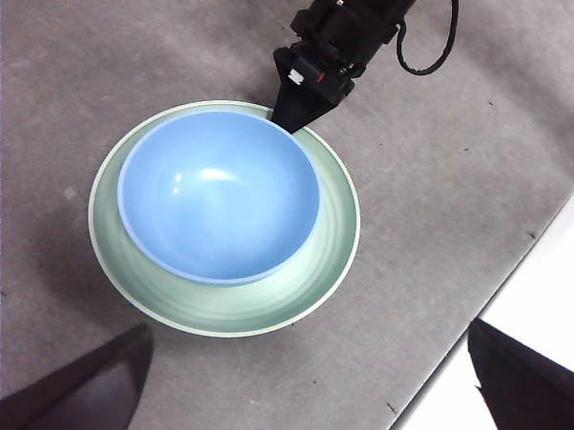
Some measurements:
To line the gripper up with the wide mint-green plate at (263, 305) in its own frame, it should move 4 cm left and 9 cm down.
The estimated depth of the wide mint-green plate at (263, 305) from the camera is 31 cm.
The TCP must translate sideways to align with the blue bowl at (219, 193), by 8 cm left.
